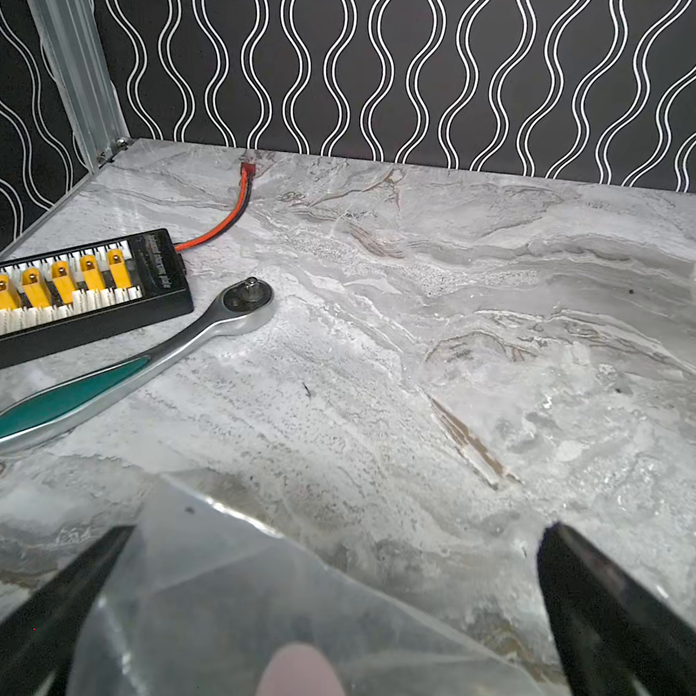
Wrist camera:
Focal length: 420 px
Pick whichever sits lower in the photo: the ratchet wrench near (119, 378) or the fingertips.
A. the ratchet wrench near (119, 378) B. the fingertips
B.
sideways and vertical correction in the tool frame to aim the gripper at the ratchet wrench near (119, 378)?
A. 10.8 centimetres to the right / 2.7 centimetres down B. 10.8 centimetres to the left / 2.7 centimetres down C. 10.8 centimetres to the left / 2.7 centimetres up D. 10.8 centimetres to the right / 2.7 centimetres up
B.
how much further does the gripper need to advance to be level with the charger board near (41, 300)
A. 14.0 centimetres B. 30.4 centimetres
A.
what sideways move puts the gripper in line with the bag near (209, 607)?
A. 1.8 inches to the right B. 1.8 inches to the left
B.
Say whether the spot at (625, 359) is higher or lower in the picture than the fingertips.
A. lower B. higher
B.
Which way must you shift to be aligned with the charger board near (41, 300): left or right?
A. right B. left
B.
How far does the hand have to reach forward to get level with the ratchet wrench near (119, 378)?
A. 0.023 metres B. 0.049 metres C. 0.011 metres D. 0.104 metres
D.
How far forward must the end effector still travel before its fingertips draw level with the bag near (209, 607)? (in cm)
2.3 centimetres.
